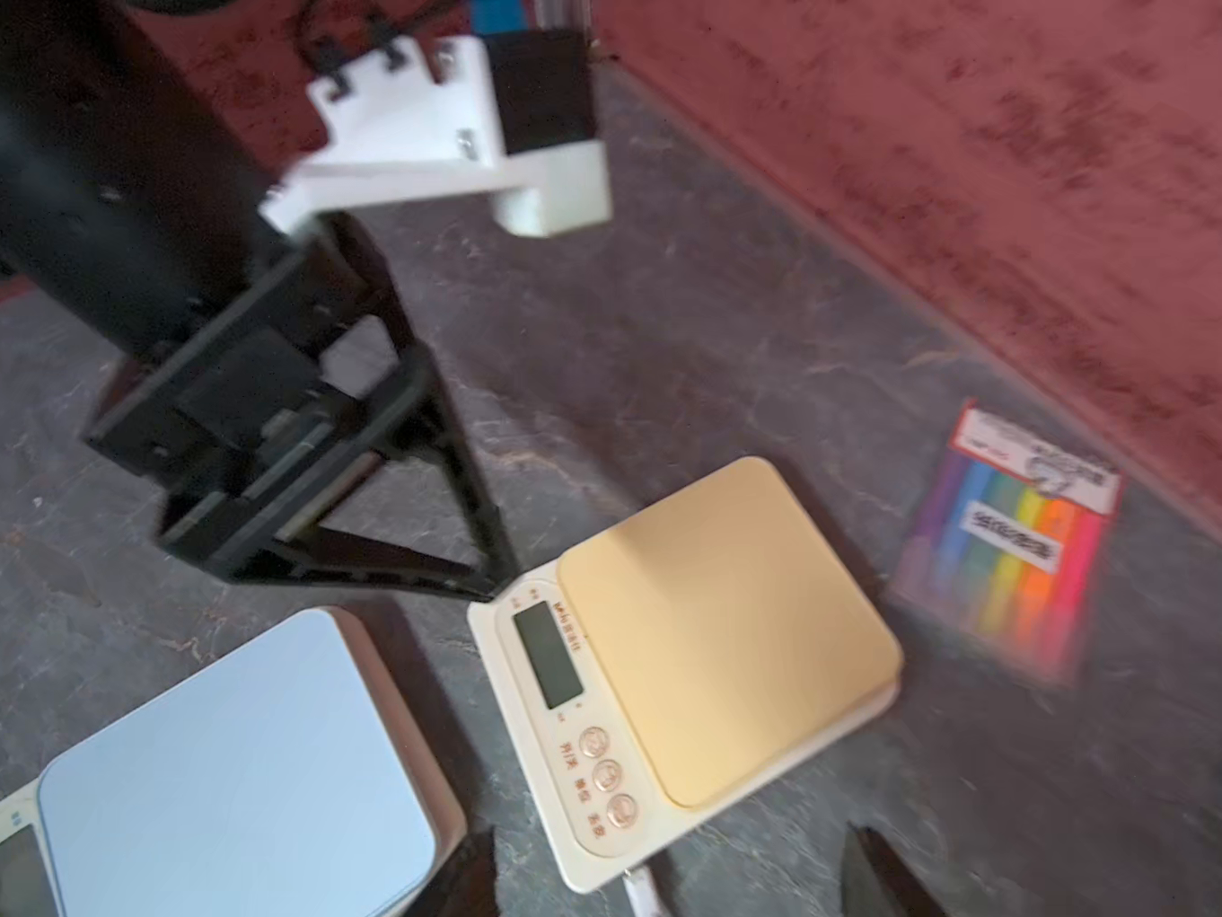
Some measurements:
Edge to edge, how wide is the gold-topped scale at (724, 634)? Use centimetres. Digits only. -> 17.5
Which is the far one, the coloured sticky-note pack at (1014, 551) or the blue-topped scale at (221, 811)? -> coloured sticky-note pack
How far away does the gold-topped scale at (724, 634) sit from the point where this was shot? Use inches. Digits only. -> 11.1
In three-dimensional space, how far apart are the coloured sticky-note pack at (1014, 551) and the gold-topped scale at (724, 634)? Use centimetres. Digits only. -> 16.7
